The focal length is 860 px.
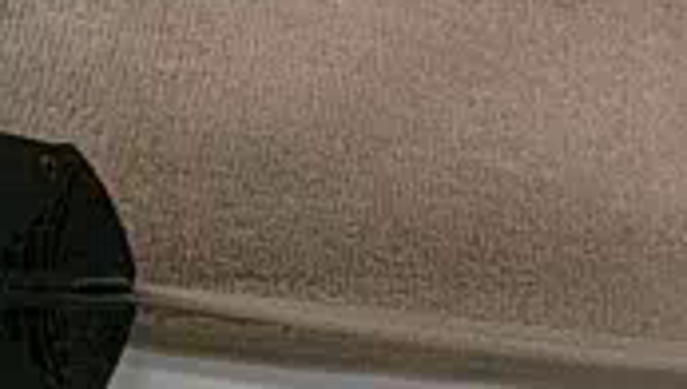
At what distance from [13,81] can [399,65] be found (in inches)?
4.05

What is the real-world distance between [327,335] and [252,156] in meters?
0.052

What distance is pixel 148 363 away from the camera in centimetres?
21.5

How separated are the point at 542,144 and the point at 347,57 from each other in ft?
0.206

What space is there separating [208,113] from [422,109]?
60 millimetres

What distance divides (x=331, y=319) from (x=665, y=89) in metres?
0.139

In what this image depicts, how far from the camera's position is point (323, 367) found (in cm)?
22.4

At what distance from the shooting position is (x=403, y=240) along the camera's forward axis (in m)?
0.237

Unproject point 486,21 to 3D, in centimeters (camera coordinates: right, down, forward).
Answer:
(4.5, -5.3, 27.1)

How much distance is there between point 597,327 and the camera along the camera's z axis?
246 millimetres

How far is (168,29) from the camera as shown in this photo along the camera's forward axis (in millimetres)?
245

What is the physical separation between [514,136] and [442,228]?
3.8cm

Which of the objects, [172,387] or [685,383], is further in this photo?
[685,383]

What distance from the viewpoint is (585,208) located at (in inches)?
9.95

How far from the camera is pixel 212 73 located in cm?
24.1

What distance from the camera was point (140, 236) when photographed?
0.224 metres

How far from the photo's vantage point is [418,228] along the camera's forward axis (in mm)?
238

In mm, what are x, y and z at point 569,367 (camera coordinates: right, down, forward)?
(65, 49, 239)

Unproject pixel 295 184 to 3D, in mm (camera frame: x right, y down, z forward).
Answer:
(-12, -2, 234)
